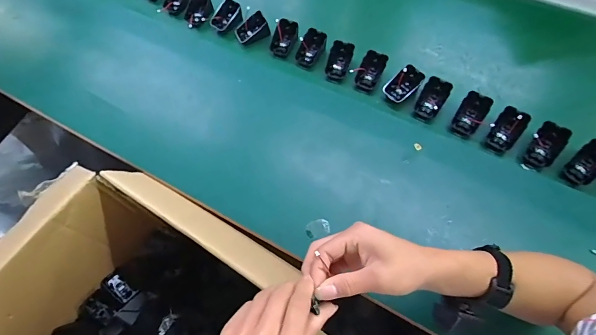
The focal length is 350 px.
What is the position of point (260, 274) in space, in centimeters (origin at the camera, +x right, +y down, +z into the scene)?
(-5.1, 14.8, 48.7)

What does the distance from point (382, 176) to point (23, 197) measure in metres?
0.633

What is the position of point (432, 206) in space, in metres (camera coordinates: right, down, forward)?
(0.218, 0.062, 0.570)

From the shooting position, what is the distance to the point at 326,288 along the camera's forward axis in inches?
13.36

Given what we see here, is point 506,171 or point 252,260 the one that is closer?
point 252,260

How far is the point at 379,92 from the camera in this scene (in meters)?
0.653

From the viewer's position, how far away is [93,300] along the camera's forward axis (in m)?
0.679

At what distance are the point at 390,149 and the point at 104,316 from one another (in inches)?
24.72

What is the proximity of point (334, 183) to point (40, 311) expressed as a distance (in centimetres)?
54.4

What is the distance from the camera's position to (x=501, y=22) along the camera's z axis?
0.700m

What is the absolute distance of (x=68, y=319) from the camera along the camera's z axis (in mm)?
663

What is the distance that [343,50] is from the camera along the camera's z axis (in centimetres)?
68.2

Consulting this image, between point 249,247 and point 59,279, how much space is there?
33.0 centimetres

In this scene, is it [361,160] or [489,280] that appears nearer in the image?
[489,280]

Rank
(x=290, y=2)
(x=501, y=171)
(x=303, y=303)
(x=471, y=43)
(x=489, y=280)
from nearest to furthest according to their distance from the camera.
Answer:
(x=303, y=303)
(x=489, y=280)
(x=501, y=171)
(x=471, y=43)
(x=290, y=2)

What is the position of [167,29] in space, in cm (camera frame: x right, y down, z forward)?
(-28.8, -30.5, 78.4)

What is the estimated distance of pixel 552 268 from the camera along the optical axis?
401 millimetres

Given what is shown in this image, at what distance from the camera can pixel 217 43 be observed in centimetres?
75.6

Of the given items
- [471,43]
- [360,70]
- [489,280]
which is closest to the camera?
[489,280]

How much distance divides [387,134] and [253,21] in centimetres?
36.5

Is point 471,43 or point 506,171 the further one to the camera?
point 471,43

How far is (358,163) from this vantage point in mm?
614

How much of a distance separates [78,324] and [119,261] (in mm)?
128
